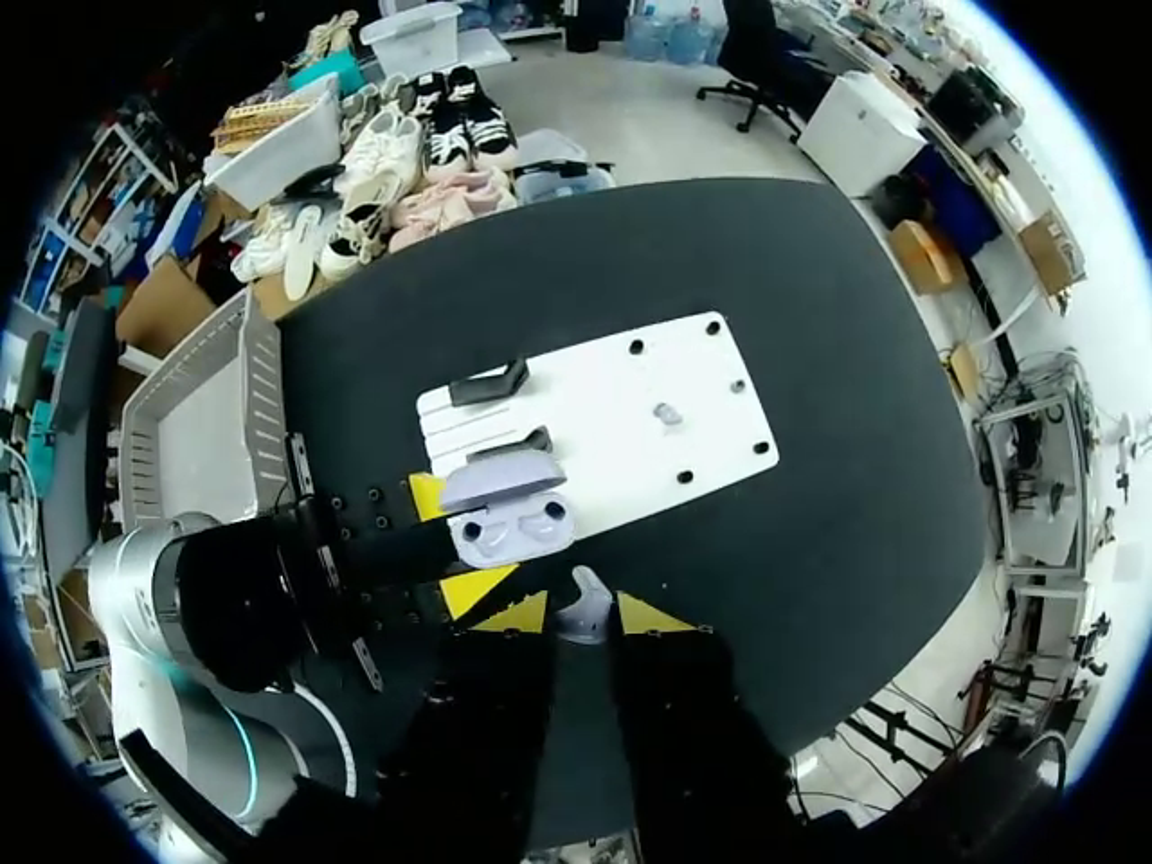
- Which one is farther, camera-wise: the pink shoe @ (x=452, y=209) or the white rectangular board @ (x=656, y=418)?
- The pink shoe.
